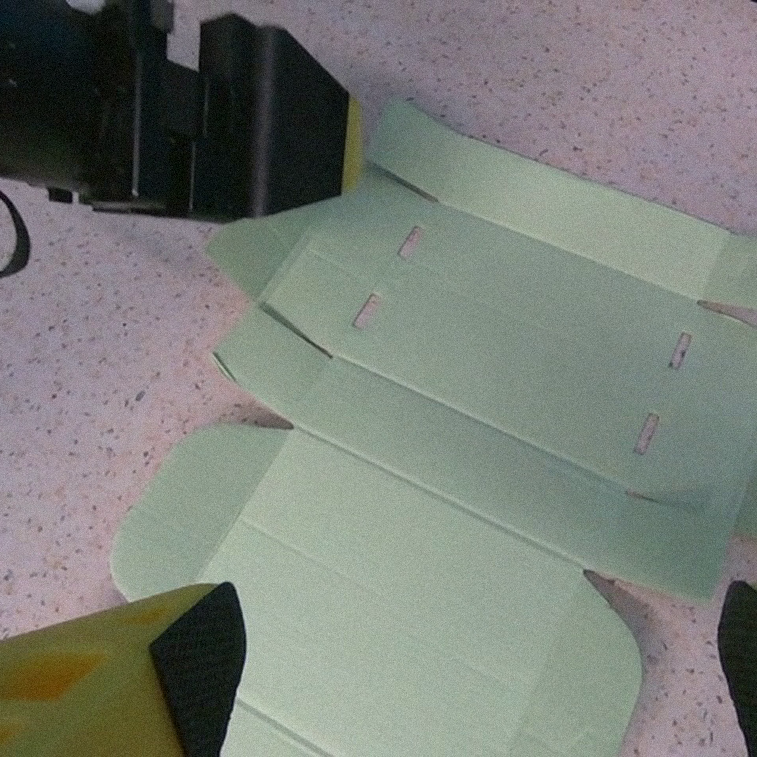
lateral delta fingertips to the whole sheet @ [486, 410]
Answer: right 0.4 centimetres
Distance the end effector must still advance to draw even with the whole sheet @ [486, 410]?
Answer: ~17.8 centimetres
